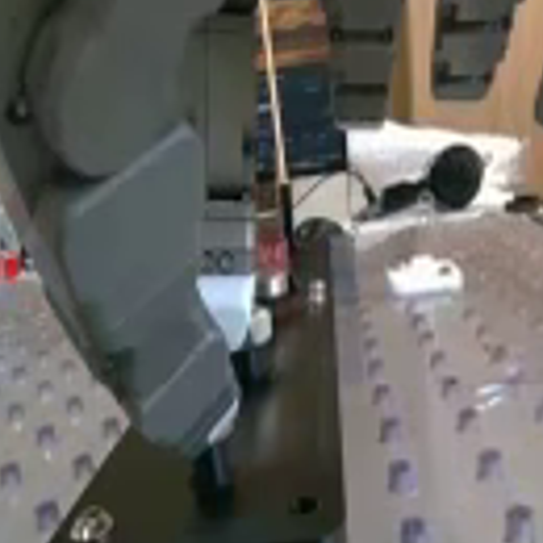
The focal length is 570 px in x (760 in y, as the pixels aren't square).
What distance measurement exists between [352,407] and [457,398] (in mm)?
35

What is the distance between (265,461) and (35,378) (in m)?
0.166

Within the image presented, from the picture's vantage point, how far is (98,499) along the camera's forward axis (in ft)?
0.490

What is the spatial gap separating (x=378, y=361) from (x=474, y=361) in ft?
0.125

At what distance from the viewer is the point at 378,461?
6.27 inches

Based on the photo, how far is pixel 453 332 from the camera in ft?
0.811

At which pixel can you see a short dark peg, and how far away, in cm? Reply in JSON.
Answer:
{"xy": [210, 474], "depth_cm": 14.6}

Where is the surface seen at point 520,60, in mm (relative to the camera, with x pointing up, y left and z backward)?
(719, -1122, -2531)

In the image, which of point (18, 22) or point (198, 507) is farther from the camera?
point (198, 507)

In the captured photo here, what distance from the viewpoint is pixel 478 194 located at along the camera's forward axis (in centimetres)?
116.7

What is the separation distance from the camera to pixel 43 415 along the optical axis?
0.759ft

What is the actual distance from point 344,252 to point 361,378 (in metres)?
0.240

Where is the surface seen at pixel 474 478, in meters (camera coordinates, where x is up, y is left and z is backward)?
(-0.041, -0.053, -0.143)

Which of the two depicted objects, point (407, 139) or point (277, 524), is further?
point (407, 139)

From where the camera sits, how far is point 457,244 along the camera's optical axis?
1.403ft

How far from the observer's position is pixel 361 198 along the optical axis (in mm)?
1306

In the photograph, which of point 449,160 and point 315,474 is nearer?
point 315,474

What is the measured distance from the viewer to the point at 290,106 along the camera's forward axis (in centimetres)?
117.3
